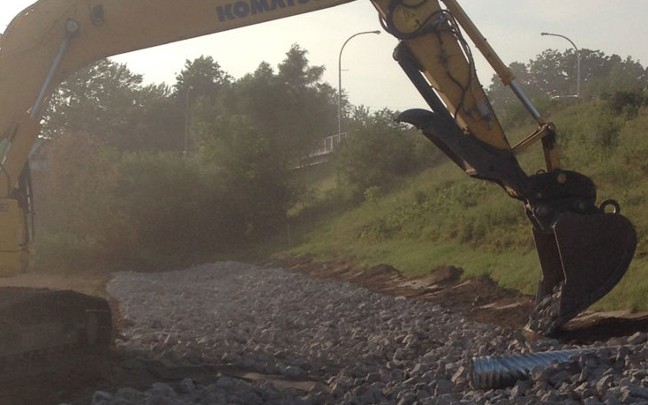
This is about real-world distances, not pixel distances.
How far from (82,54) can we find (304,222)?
3320 cm

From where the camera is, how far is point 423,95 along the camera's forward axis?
39.0 ft

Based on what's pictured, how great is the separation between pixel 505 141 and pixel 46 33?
5.52 meters

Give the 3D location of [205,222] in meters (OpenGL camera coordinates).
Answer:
(-5.26, -0.90, -42.25)

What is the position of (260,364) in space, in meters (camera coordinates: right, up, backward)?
(-0.80, -2.06, -12.03)

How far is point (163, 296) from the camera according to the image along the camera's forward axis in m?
25.1

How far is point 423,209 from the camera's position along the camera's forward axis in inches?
1290

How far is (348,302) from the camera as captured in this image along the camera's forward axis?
2014 centimetres

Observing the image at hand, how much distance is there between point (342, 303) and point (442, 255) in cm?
476

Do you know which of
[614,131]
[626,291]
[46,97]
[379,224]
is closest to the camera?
[46,97]

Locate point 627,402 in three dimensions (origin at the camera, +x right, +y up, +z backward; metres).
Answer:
(2.48, -1.64, -7.74)

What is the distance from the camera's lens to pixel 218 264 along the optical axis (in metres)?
35.5

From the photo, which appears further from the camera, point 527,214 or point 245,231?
point 245,231

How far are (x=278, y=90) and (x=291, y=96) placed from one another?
108cm

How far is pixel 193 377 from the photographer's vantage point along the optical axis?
10625 millimetres

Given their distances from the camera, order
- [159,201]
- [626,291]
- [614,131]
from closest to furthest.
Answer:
[626,291] → [614,131] → [159,201]

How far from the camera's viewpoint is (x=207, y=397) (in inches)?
365

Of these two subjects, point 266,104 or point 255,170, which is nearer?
point 255,170

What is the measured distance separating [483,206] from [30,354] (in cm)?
1798

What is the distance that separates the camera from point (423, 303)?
1803 cm

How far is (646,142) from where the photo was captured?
25320 mm

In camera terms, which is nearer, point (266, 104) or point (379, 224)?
point (379, 224)

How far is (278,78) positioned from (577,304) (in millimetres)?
61850
